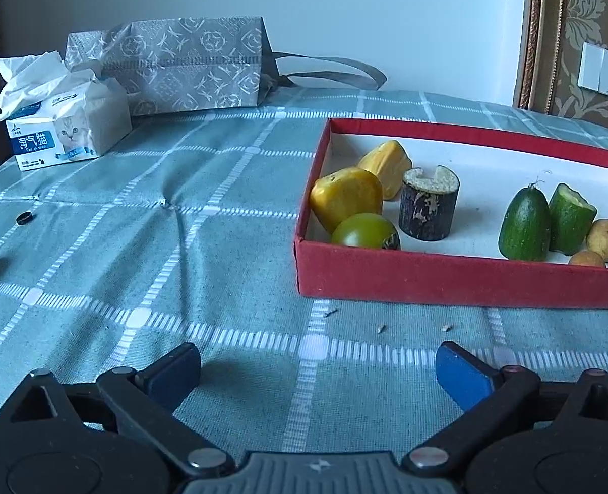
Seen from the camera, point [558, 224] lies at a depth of 20 centimeters.
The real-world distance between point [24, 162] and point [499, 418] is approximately 50 centimeters.
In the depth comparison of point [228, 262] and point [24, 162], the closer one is point [228, 262].
